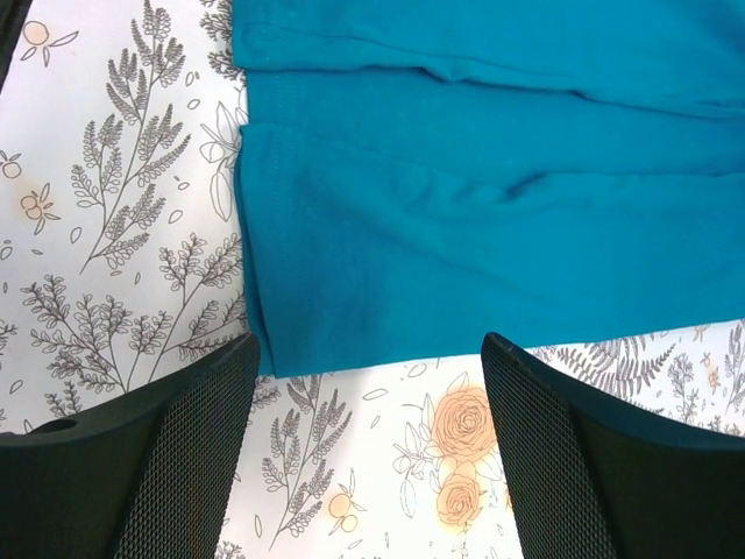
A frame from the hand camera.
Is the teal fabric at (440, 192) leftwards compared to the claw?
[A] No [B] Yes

A

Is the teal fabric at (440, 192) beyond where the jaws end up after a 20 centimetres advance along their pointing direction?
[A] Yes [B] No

B

